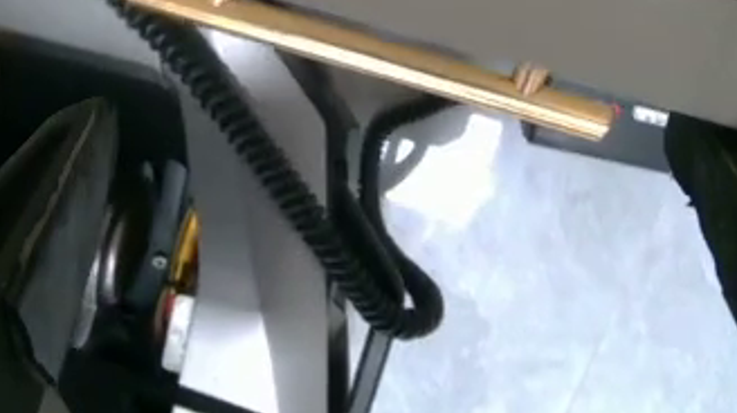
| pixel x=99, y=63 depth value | 440 mm. |
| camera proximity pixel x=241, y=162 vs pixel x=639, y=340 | Pixel x=241, y=162. |
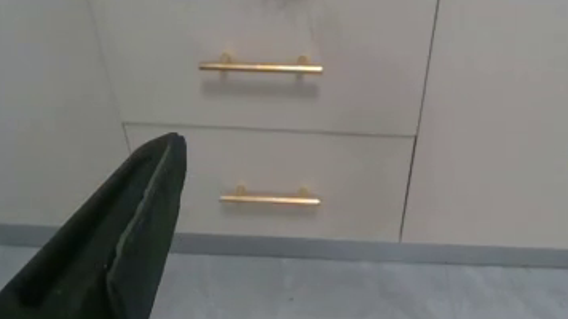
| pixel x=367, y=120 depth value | 696 mm. |
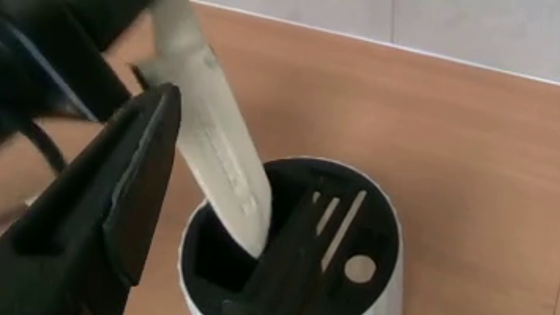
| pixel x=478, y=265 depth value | 543 mm. |
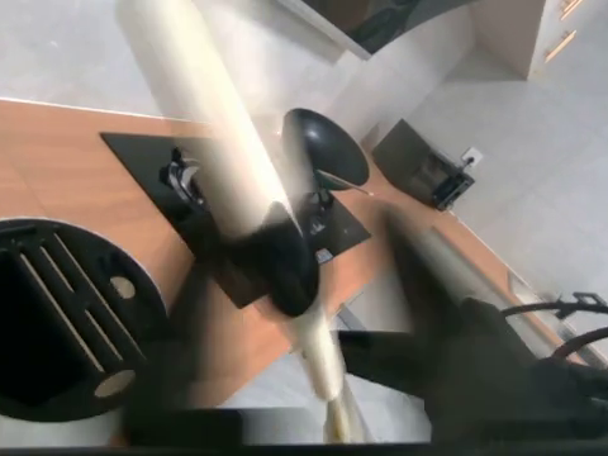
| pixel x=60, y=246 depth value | 239 mm. |
